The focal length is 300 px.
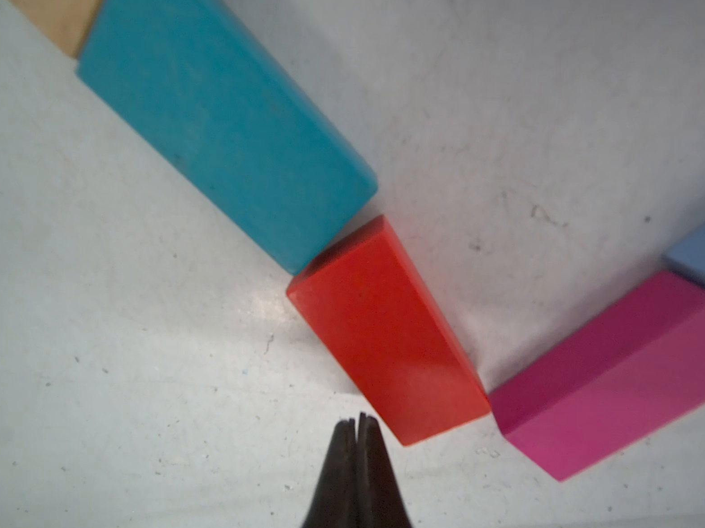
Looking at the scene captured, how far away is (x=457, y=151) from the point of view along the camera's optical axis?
7.2 cm

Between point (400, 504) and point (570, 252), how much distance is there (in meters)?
0.072

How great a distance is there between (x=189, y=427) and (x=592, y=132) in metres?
0.155

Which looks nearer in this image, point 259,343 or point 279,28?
point 279,28

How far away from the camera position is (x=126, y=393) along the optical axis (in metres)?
0.112

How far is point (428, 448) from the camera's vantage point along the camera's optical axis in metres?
0.112

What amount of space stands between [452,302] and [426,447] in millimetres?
58

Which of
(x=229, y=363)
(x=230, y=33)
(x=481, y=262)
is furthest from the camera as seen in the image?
(x=229, y=363)

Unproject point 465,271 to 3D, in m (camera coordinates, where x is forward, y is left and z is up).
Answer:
(0.084, -0.032, -0.002)

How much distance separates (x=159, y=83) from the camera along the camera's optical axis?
0.061m

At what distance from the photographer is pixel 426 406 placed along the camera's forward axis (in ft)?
0.270

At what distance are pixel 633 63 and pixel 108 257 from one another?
142mm

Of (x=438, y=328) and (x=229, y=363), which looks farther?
(x=229, y=363)

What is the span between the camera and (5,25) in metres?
0.071

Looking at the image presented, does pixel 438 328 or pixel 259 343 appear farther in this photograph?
pixel 259 343

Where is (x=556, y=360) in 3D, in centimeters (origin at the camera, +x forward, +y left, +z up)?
(8.5, -5.9, -2.6)

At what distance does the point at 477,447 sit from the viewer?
0.360 ft

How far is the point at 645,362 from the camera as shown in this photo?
0.235ft

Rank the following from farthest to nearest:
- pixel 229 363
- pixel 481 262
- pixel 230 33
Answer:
1. pixel 229 363
2. pixel 481 262
3. pixel 230 33

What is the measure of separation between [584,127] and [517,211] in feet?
0.072

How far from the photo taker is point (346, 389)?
0.343ft

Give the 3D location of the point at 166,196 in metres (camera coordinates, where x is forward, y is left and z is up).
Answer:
(0.083, 0.050, 0.017)

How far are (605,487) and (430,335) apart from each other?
0.352 feet
